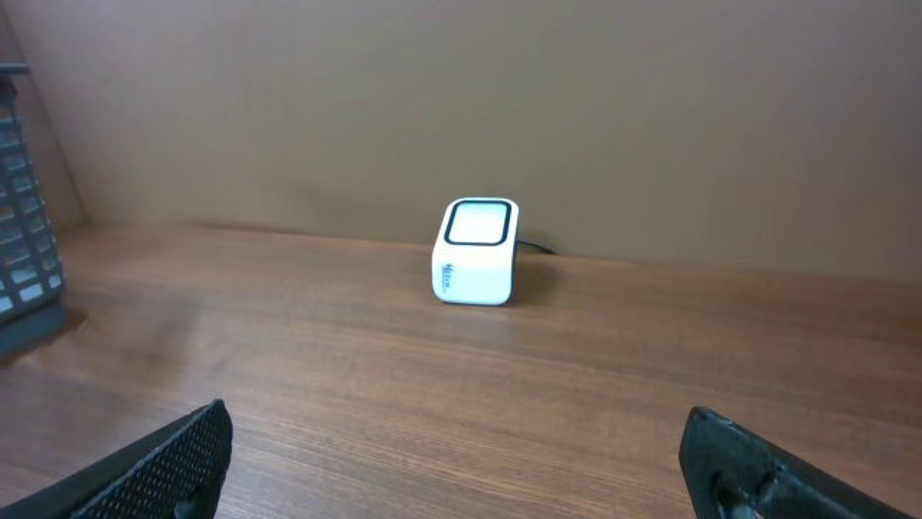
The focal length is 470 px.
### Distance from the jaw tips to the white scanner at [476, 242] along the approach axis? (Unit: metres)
0.413 metres ahead.

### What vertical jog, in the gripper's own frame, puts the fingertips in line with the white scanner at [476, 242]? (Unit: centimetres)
Shift 13.1 centimetres down.

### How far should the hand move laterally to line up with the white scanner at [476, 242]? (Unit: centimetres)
About 1.9 centimetres to the right, I think.

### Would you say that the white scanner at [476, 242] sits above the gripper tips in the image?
Yes.

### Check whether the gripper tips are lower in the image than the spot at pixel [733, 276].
Yes.

